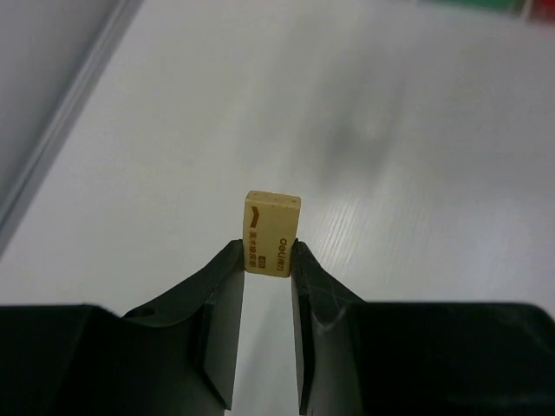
What's the z-distance of the spot at (322,191) from the camera? No need to be exact. Answer: It's roughly 373 millimeters from the lens.
Identify whichever of the spot at (238,243) and the spot at (309,84) lies farther from the camera. Answer: The spot at (309,84) lies farther out.
what depth is the spot at (310,24) at
No need to be exact. Answer: About 430 millimeters from the camera.
Could you estimate how far the spot at (144,100) is from the camera? No need to be exact. Answer: 426 millimeters.
Could you work out the distance between the spot at (309,84) and the spot at (428,188)? No need to be exact. Answer: Somewhere around 184 millimeters.
how much deeper in the frame is the spot at (107,134) than the spot at (428,188)
No need to be exact. Answer: 58 millimeters farther.
Distance from the spot at (144,100) to the spot at (322,191)? No need to be exact. Answer: I'd say 252 millimeters.
